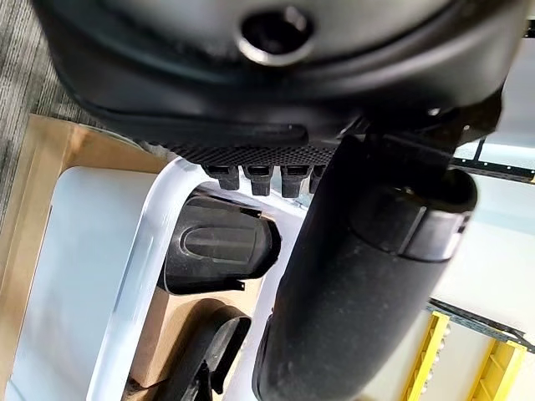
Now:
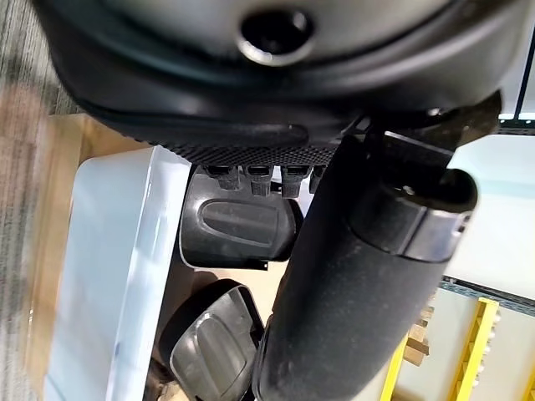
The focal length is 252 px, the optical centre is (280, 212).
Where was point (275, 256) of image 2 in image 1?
[251, 272]
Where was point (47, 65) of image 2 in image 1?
[33, 62]
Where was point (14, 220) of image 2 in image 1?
out of view
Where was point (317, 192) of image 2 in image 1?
on the gripper
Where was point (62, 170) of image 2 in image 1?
[40, 171]
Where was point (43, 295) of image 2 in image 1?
[10, 297]
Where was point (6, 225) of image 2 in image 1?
out of view
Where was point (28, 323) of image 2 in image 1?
out of view
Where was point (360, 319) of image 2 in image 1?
moved
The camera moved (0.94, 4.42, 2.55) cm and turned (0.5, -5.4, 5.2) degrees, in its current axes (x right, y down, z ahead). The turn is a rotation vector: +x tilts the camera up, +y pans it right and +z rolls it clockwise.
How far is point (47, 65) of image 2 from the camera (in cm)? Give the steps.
Same point in image 1: (33, 62)
Lens distortion: too large to triangulate
Depth by eye: about 43.8 cm
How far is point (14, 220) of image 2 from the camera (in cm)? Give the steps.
Same point in image 1: out of view, so can't triangulate
Depth by eye: about 44.2 cm
